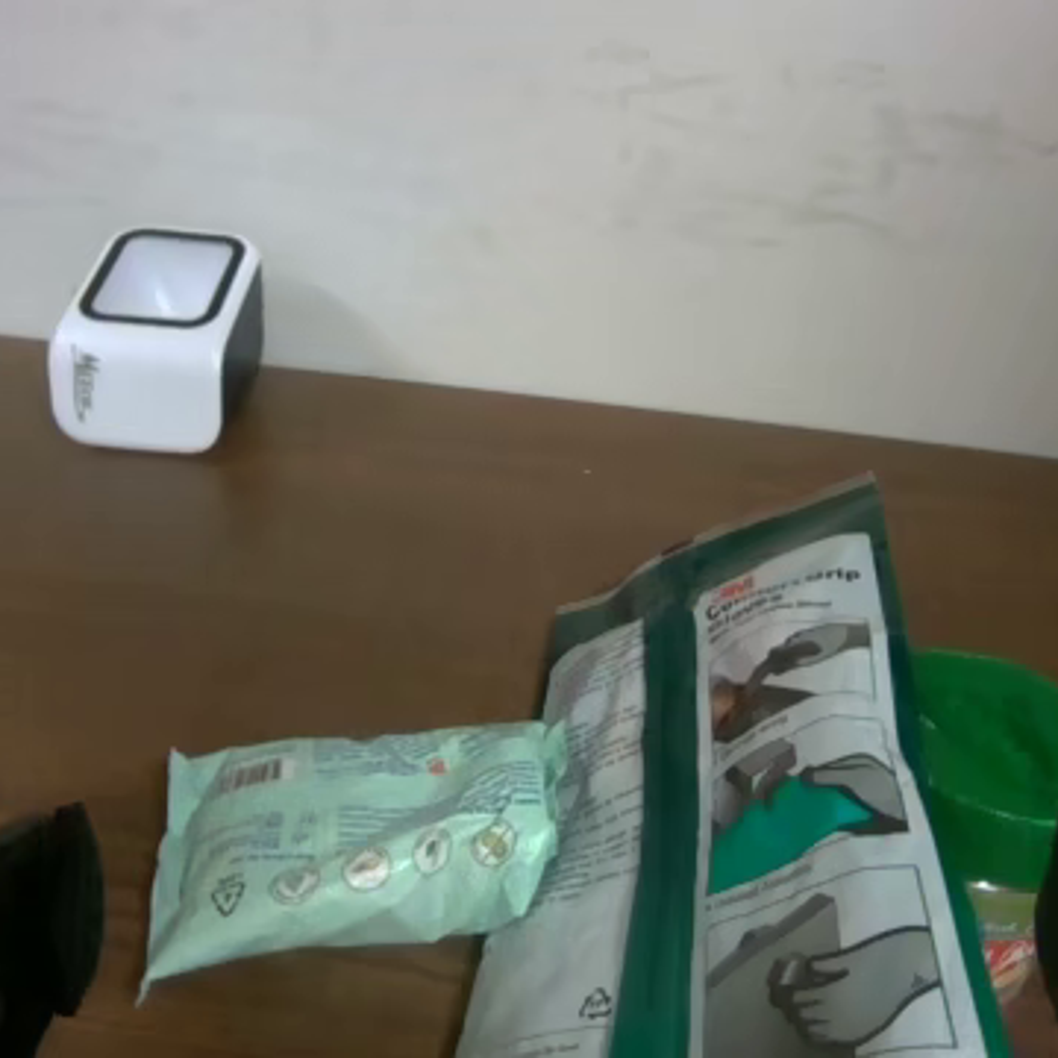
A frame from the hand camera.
Input: Need to know how long the green glove package located at (342, 841) is before moving on.
Output: 114 mm
Input: So how far away from us is the packet located at (747, 927) in this picture?
Output: 208 mm
Input: What's the spatial distance between the green glove package located at (342, 841) and the packet located at (747, 927)?
Output: 116 mm
